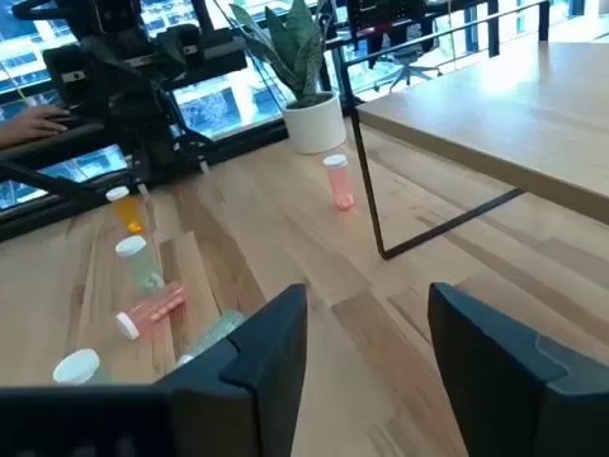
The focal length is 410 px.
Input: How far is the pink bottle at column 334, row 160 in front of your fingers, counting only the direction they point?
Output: 15.2 inches.
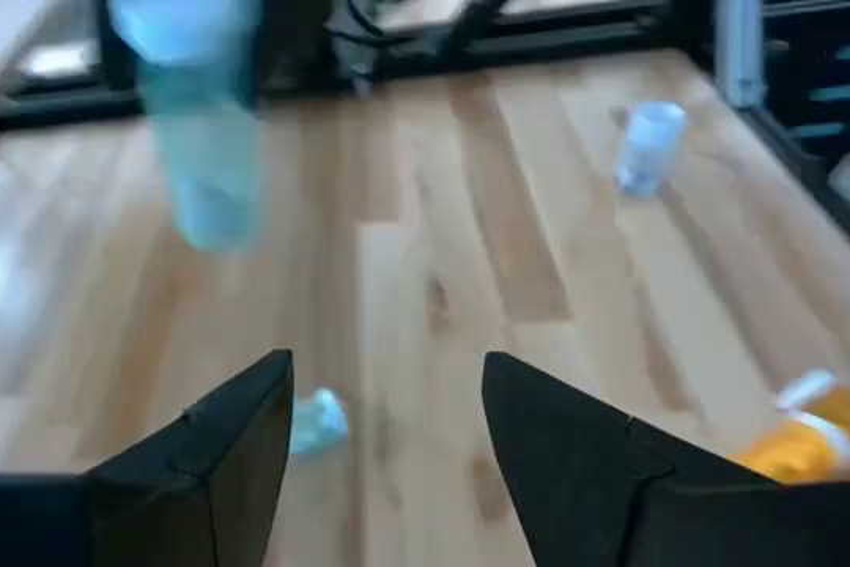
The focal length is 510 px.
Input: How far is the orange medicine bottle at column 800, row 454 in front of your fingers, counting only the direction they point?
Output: 3.9 inches.
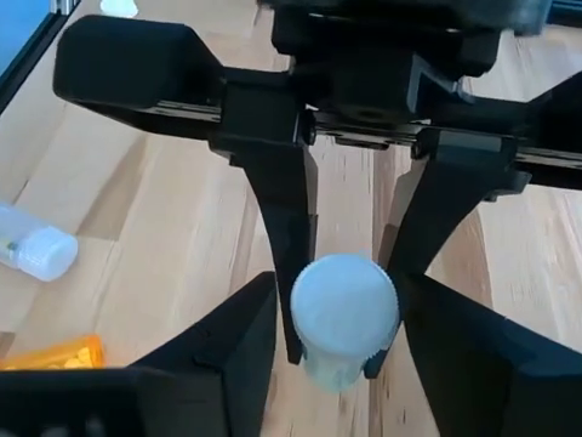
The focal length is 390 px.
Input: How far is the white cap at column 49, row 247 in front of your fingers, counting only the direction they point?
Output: 5.0 inches.
